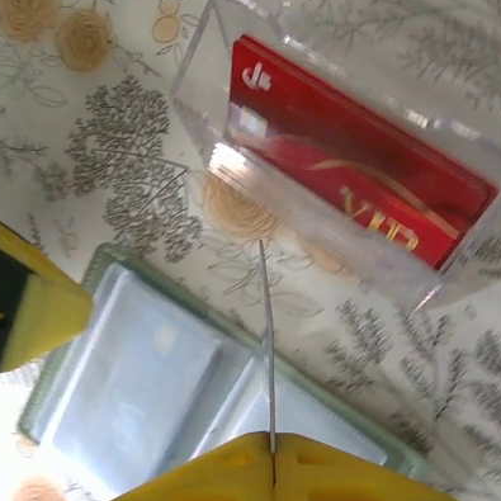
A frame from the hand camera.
Question: What's the range from the camera to the red card near (397, 187), in metres? Return JSON.
Answer: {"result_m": 0.143}

Question: Give me the longest visible dimension of the red card near (397, 187). Give it in metres. Return JSON.
Answer: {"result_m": 0.085}

